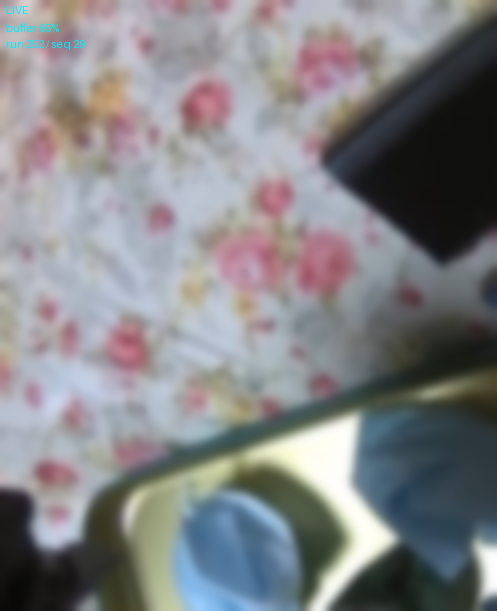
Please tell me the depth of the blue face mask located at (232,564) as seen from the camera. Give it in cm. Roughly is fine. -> It's 29 centimeters away.
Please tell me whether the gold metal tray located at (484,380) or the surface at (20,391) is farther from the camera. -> My answer is the surface at (20,391).
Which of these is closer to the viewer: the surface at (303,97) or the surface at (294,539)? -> The surface at (303,97) is nearer.
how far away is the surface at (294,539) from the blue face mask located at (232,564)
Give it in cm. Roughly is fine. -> Somewhere around 4 centimeters.
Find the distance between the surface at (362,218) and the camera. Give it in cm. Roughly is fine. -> Estimated at 25 centimeters.
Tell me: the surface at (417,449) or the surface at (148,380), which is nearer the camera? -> The surface at (417,449), I think.
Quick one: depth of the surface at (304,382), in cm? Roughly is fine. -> Around 29 centimeters.
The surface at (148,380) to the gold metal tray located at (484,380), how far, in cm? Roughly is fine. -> Somewhere around 15 centimeters.
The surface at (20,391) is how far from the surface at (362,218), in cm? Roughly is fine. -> approx 19 centimeters
